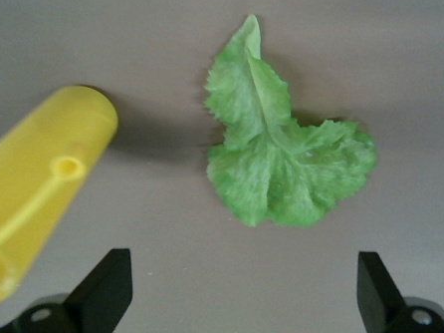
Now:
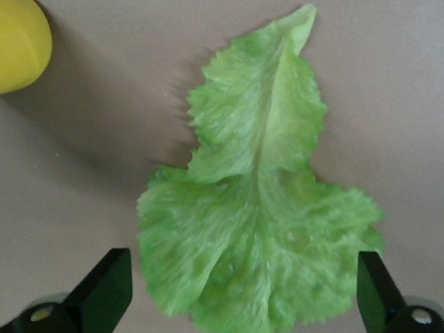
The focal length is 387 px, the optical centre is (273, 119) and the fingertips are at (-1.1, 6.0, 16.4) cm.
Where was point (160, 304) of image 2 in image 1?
[246, 222]
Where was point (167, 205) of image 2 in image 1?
[224, 169]
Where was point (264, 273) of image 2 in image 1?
[300, 183]
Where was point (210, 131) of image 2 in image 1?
[228, 118]
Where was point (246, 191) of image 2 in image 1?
[267, 142]
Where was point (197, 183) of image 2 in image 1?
[235, 150]
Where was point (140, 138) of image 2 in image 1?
[189, 135]
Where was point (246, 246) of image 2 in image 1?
[282, 171]
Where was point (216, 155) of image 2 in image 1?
[238, 129]
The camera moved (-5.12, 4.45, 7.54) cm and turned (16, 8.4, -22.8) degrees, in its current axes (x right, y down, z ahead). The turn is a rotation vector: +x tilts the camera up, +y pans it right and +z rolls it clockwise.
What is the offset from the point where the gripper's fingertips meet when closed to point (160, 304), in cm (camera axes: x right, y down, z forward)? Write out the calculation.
In image 1: (246, 222)
Lens distortion: small
Corrected for the turn = (246, 222) rotated by (-16, -8.4, 22.8) degrees = (115, 318)
Shift in x = 115 - 160 = -45 px
Pixels from centre = 115 - 273 = -158 px
Depth = (focal length × move right - pixels from centre × move ahead) / shift = (387 × (-5.12) - (-158) × 7.54) / (-45) = (-1981.44 - (-1191.32)) / (-45) = -790.12 / (-45) = 17.6 cm
Right of the camera = (x - centre x) × depth / focal length = (160 - 273) × 17.6 / 387 = -5.1 cm
Down from the camera = (y - centre y) × depth / focal length = (304 - 119) × 17.6 / 387 = 8.4 cm
From the fingertips = (right, down, depth) - fingertips = (-5.1, 8.4, 17.6) - (-1.1, 6.0, 16.4) = (-4.0, 2.4, 1.2) cm
Between the fingers? no
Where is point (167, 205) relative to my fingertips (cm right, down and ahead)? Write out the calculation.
In image 1: (224, 169)
Lens distortion: small
Corrected for the turn = (224, 169) rotated by (-16, -8.4, 22.8) degrees = (120, 249)
Shift in x = 120 - 167 = -47 px
Pixels from centre = 120 - 273 = -153 px
Depth = (focal length × move right - pixels from centre × move ahead) / shift = (387 × (-5.12) - (-153) × 7.54) / (-47) = (-1981.44 - (-1153.62)) / (-47) = -827.82 / (-47) = 17.6 cm
Right of the camera = (x - centre x) × depth / focal length = (167 - 273) × 17.6 / 387 = -4.8 cm
Down from the camera = (y - centre y) × depth / focal length = (205 - 119) × 17.6 / 387 = 3.9 cm
From the fingertips = (right, down, depth) - fingertips = (-4.8, 3.9, 17.6) - (-1.1, 6.0, 16.4) = (-3.7, -2.1, 1.2) cm
Between the fingers? no
